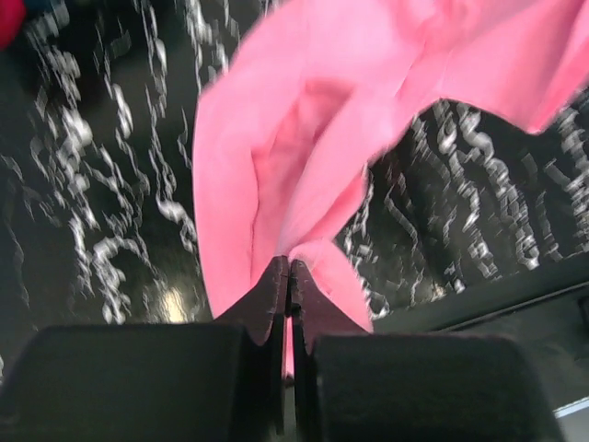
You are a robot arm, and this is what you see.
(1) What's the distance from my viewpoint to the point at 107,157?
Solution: 39.0 cm
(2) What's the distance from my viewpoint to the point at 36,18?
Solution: 40.2 cm
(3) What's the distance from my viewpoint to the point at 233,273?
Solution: 37.9 cm
